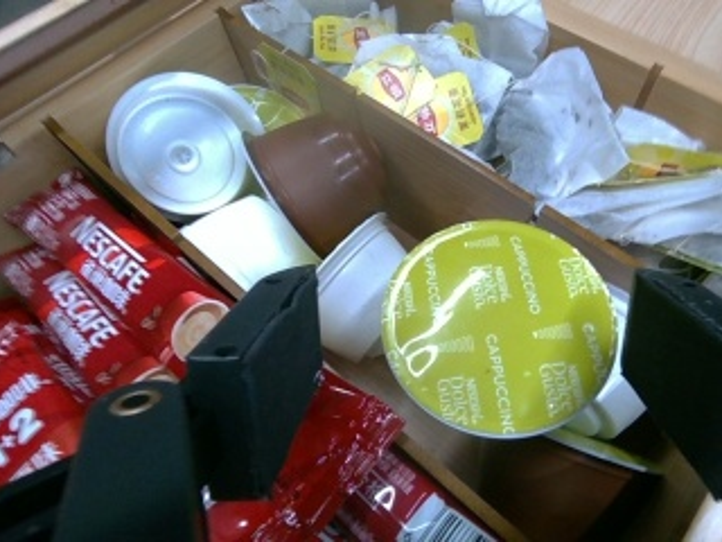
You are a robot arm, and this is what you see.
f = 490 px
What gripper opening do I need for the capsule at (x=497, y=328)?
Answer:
2.0 in.
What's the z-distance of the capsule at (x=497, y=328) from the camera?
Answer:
4.3 in.
